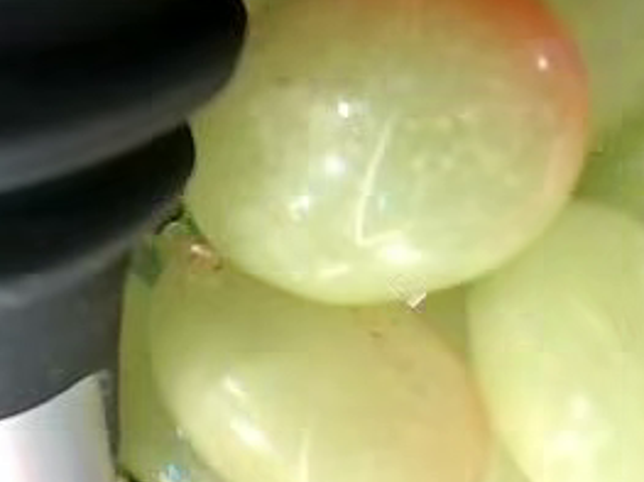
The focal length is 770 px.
Q: In this picture, how far from the camera is point (417,375)?
A: 3.3 inches
Q: Depth reading at point (231,336)?
A: 3.3 inches
Q: How far back from the lens is point (135,177)?
A: 2.6 inches
Q: Could you estimate how far point (635,385) is from the camera?
A: 3.1 inches
Q: Give me the depth of point (37,324).
A: 2.6 inches
Q: Depth estimate for point (155,265), please.
A: 3.5 inches
Q: What's the range from the camera to point (464,258)?
A: 2.9 inches
